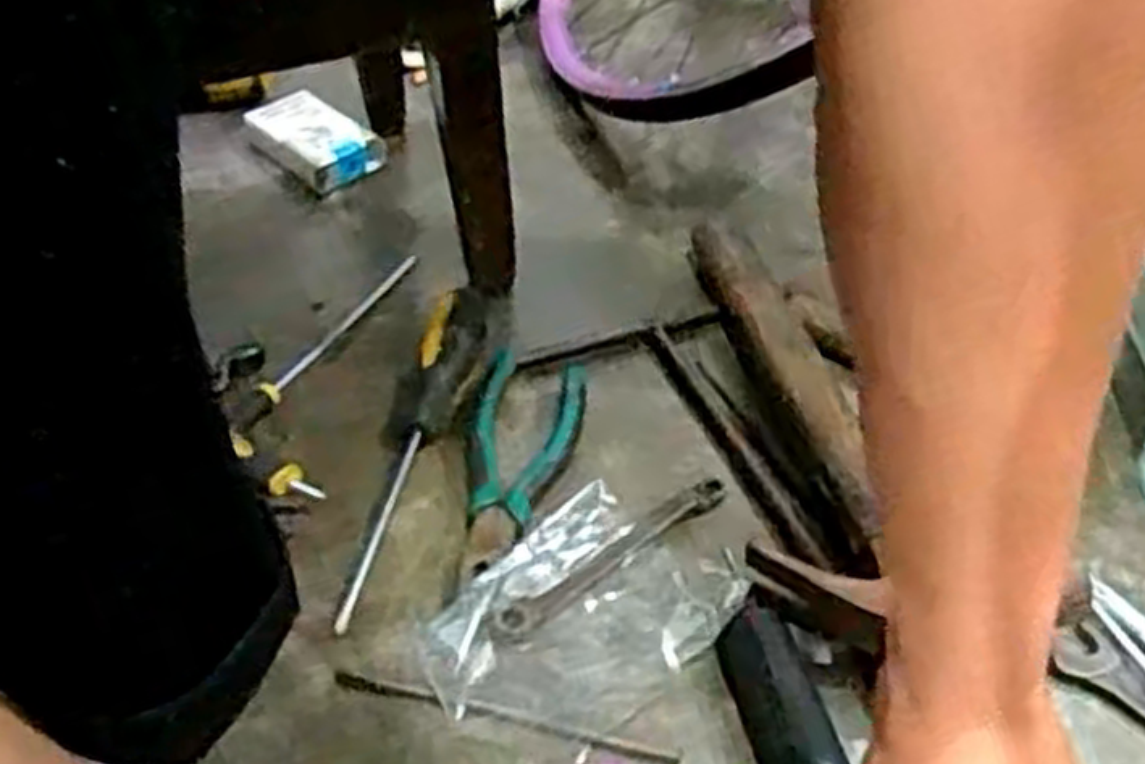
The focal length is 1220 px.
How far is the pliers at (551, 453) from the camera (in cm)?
62.5
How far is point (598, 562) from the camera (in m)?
0.587
